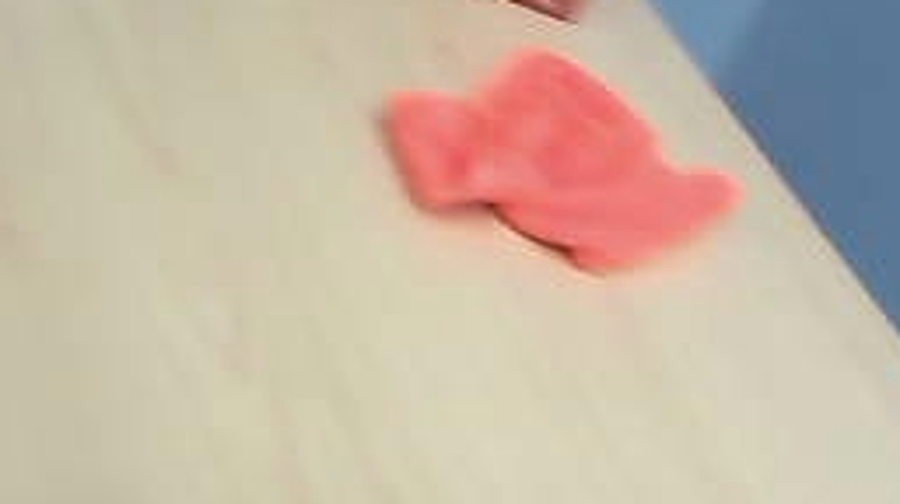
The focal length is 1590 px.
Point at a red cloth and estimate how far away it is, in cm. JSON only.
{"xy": [551, 148], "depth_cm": 73.5}
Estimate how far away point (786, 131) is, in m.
2.53
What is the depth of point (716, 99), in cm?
91.9
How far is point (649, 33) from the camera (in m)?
0.95
